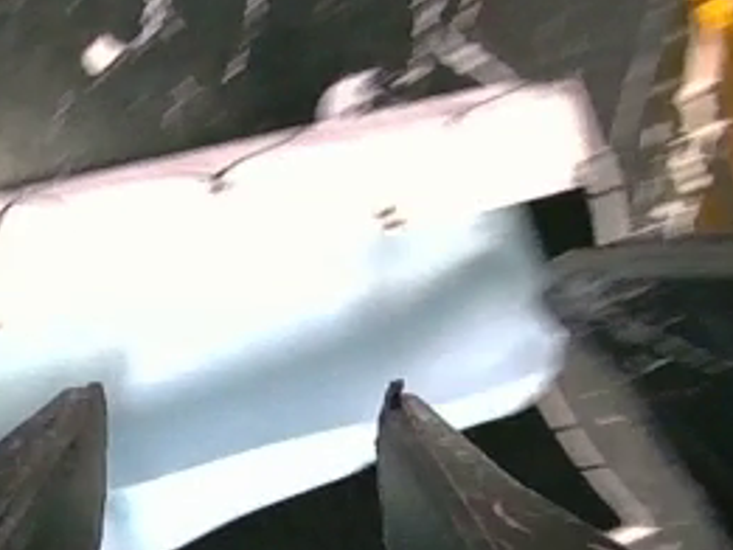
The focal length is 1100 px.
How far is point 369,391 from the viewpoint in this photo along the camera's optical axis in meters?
0.233

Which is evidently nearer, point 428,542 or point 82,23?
point 428,542

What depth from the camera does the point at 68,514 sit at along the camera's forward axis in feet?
0.409

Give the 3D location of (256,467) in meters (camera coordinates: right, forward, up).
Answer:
(-0.022, 0.221, -0.039)

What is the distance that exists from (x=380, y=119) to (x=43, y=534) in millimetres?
143

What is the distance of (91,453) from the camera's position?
14.3 cm

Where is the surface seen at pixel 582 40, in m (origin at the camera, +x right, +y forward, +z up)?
(0.051, 0.269, 0.056)

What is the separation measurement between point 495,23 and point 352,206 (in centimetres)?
7.4

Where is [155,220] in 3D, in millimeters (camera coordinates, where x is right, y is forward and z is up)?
(-37, 190, 10)

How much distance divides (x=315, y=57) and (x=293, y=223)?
0.164 ft

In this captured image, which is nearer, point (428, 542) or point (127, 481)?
point (428, 542)

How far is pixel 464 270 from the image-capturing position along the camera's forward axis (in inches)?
9.51

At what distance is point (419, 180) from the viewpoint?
0.217 m

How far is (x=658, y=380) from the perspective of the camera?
0.612 feet

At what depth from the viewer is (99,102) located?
21.3 cm

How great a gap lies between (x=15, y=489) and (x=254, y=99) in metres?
0.139

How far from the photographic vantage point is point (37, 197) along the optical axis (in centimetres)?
18.5

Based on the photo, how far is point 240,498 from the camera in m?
0.221

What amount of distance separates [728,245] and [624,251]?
0.061 feet

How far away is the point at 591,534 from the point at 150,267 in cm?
12.0
